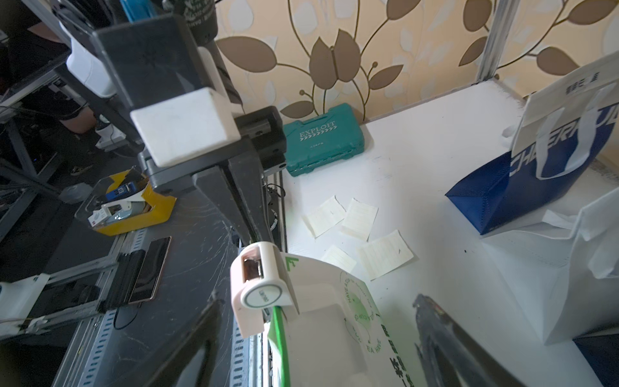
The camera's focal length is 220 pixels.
Prompt: I need to know: is the pink-and-white stapler at pixel <261, 291> nearer the camera than the surface at <496, 148> is? Reply YES or NO.
Response: YES

Prompt: I need to know: is the surface at <571, 260> nearer the camera than the surface at <447, 172> is? Reply YES or NO.
Response: YES

Prompt: I need to know: is the surface at <143, 111> nearer the camera than the surface at <568, 100> is? Reply YES or NO.
Response: YES

Prompt: I need to know: is the surface at <92, 106> nearer the camera than the surface at <253, 260> is? Reply YES or NO.
Response: NO

